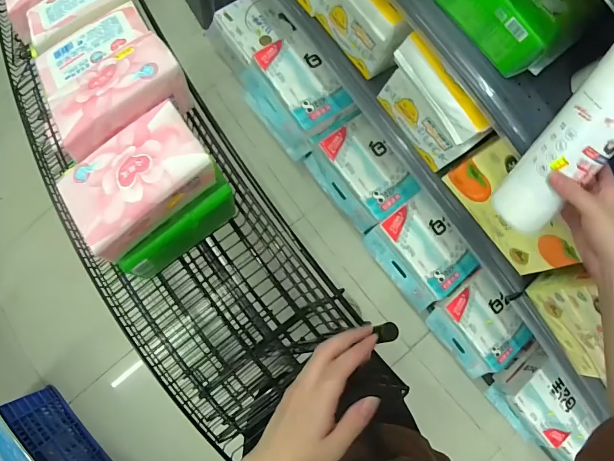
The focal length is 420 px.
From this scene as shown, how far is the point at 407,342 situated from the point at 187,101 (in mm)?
1290

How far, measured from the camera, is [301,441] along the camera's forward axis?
322 millimetres

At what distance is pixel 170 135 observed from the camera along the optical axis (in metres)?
0.358

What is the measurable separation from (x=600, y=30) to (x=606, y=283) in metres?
0.445

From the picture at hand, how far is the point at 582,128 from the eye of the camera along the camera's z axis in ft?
1.133

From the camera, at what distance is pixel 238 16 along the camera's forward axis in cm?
127.2

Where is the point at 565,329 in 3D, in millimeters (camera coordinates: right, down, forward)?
(571, 236, 785)

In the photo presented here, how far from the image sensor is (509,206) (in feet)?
1.433

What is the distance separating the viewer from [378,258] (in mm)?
1297

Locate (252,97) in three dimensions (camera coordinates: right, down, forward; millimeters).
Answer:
(-183, -413, 1258)

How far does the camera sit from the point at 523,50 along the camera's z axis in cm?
46.0

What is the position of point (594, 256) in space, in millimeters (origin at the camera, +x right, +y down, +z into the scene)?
(312, 33, 374)

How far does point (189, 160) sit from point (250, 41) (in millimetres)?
1073

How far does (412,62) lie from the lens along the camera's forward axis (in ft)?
2.119

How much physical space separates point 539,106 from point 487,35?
14.1 centimetres

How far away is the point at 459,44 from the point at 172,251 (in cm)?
48.6

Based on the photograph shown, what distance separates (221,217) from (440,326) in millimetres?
1013

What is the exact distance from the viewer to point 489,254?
0.885 m
